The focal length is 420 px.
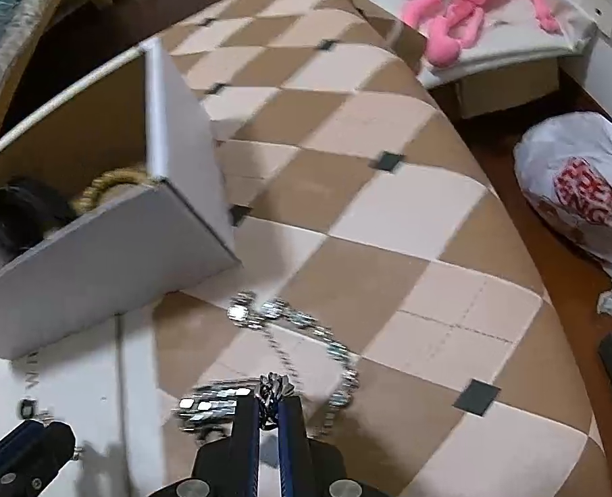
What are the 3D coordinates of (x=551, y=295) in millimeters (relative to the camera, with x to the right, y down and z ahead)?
(387, 61, 570)

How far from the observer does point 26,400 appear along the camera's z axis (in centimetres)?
20.2

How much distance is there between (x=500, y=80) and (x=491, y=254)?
0.591 m

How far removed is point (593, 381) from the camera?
49.2cm

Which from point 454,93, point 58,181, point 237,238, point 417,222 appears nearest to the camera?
point 417,222

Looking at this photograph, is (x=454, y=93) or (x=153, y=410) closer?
(x=153, y=410)

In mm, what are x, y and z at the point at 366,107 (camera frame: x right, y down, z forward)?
(36, -83, 233)

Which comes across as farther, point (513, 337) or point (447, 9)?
point (447, 9)

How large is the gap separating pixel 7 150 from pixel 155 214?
6.50 inches

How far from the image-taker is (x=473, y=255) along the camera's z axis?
0.567 feet

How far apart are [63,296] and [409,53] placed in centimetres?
40.7

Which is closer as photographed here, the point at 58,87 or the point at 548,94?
the point at 548,94

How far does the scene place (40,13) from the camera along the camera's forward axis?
3.275ft

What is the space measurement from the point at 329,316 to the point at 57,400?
0.162 meters

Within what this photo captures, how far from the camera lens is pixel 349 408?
15.6 cm

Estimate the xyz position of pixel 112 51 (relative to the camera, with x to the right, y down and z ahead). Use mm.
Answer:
(-767, -844, 1456)

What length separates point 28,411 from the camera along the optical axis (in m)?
0.197

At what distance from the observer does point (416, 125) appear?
0.216 metres

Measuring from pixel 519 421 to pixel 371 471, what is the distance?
0.202 feet

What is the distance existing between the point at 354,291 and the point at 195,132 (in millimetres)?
120

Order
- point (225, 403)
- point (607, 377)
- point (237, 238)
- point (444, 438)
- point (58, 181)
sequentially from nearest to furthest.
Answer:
point (444, 438)
point (225, 403)
point (237, 238)
point (58, 181)
point (607, 377)

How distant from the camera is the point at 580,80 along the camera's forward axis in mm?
634

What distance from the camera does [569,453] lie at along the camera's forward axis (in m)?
0.122
